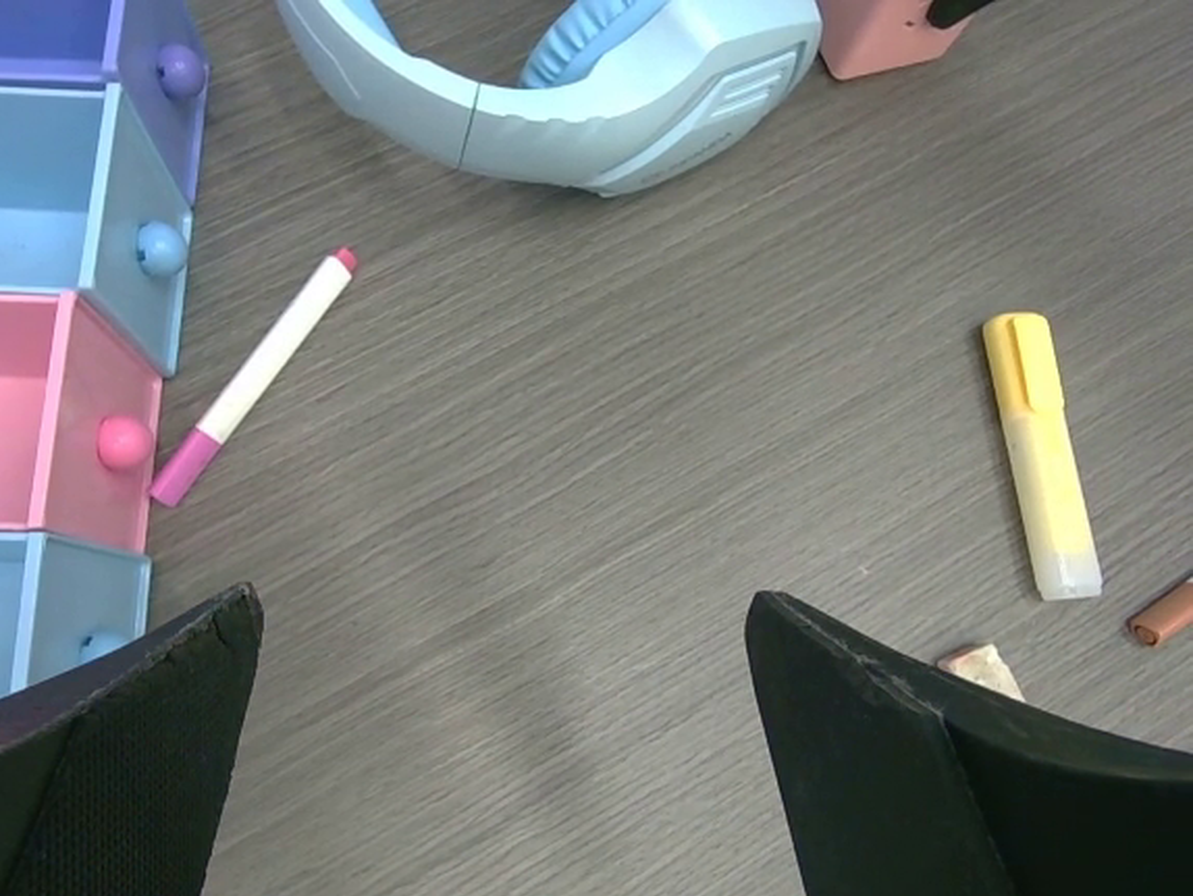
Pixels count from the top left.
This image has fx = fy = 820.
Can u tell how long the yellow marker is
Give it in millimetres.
About 114 mm

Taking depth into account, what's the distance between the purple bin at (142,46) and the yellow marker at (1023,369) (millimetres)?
About 353 mm

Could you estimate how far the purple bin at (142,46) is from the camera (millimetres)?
About 286 mm

